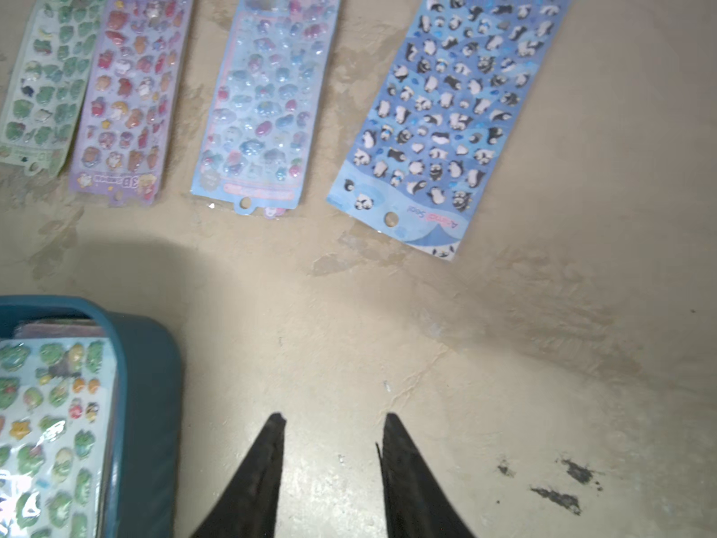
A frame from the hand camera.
The camera is separated from the surface at 397,274 by 21.1 centimeters.
By my estimate, the surface at 493,160 is 20.7 centimeters from the camera.
The surface at 428,316 lies at roughly 20.4 centimeters from the camera.
Depth comparison of the surface at 675,320 and the surface at 412,55: the farther is the surface at 412,55.
